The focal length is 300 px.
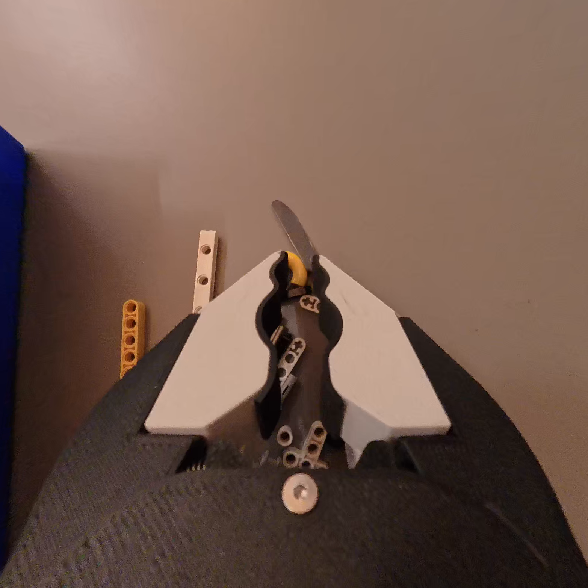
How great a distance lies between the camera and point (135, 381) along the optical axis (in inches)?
2.98

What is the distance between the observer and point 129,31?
18.6 centimetres

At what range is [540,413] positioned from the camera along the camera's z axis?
0.155 metres

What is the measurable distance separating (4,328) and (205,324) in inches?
4.93

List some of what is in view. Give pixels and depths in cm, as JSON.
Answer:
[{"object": "grey table", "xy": [452, 122], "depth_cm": 18.0}, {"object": "orange beam", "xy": [132, 336], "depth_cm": 15.5}, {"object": "white beam", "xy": [205, 270], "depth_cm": 15.7}, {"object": "grey blade", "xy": [294, 231], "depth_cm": 16.8}]

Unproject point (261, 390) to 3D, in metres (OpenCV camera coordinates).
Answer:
(-0.007, 0.023, 0.073)

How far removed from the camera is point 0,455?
14.5cm

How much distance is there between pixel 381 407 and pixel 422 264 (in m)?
0.120

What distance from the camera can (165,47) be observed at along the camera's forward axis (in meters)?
0.185

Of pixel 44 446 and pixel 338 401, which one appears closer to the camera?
pixel 338 401

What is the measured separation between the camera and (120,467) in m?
0.059

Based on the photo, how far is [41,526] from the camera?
0.171 ft

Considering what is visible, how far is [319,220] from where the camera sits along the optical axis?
0.170 meters

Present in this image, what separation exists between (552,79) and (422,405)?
24.2 centimetres

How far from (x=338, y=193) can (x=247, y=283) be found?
92 mm

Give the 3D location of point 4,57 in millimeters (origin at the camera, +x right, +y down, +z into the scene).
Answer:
(-169, -139, 182)

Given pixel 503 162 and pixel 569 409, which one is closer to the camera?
pixel 569 409

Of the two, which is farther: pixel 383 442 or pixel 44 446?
pixel 44 446
